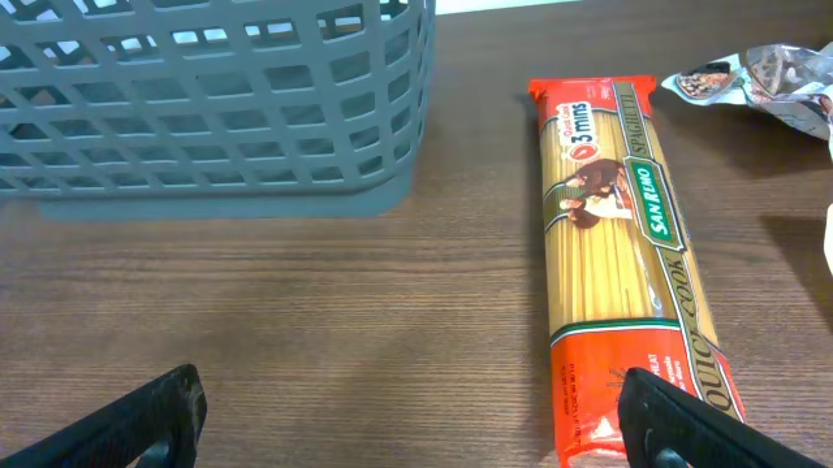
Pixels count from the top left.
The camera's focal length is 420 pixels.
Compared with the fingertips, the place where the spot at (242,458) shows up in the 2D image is lower.
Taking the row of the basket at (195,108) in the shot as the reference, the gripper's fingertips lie below it.
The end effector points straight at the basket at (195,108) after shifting 120 mm to the left and 38 mm up.
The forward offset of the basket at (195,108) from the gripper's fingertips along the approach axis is 166 mm.
